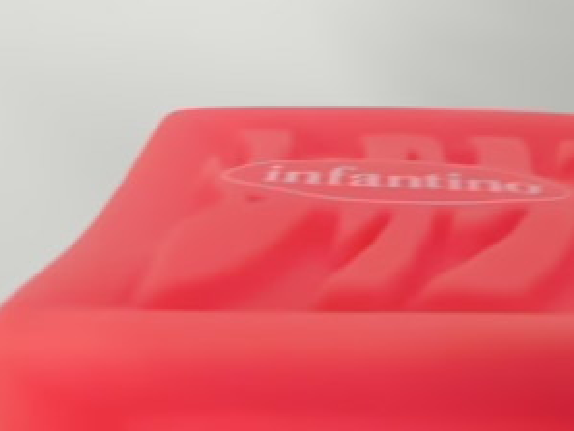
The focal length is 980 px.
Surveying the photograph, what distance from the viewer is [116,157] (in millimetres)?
241

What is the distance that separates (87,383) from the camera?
0.238 feet

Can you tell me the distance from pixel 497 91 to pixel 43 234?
0.380ft

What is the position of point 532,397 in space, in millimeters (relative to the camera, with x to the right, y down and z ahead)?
(17, 13, 69)

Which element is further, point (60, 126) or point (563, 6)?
point (60, 126)

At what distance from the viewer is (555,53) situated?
0.715ft

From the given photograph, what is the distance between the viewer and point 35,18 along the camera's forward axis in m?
0.231

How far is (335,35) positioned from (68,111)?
6.6cm

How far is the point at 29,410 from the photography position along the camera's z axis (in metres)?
0.075

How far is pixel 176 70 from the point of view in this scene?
0.232 meters

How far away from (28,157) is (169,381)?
182 millimetres

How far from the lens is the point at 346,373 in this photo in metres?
0.070

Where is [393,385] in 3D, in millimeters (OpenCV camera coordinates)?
(8, 12, 70)

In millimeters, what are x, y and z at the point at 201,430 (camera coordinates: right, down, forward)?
(-6, 15, 73)

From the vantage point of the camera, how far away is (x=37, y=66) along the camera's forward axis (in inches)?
9.27

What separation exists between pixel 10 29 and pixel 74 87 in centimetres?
1.9

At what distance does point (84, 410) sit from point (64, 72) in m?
0.173

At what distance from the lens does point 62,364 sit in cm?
7.3

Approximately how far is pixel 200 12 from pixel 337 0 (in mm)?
32
